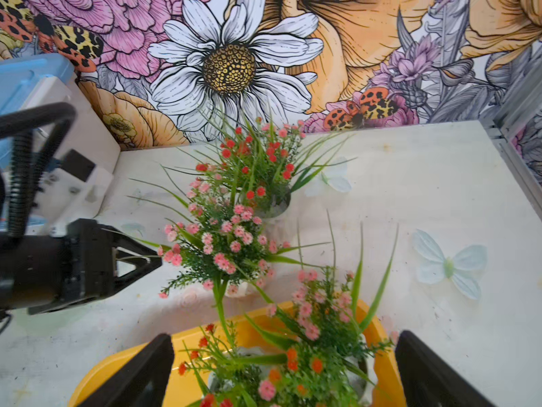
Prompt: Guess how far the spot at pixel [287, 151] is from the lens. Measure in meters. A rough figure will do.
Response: approx. 0.27 meters

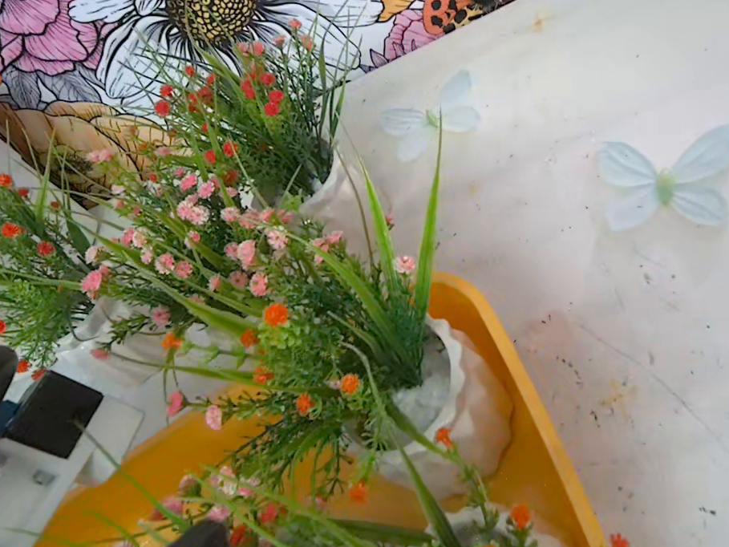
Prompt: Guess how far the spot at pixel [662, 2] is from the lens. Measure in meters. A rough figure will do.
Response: approx. 0.43 meters

